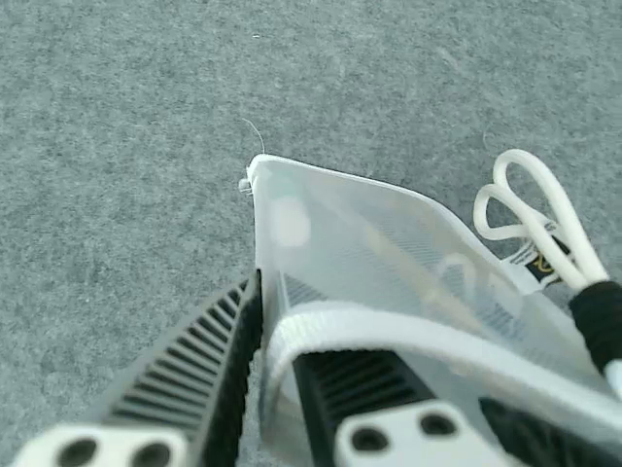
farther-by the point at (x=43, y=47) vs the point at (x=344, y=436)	27.2 centimetres
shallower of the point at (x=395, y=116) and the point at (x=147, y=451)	the point at (x=147, y=451)
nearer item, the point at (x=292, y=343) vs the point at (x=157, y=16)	the point at (x=292, y=343)
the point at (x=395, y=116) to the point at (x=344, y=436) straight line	29.2 centimetres
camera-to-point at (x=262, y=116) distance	32.8 centimetres
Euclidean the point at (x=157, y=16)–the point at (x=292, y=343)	33.8 centimetres
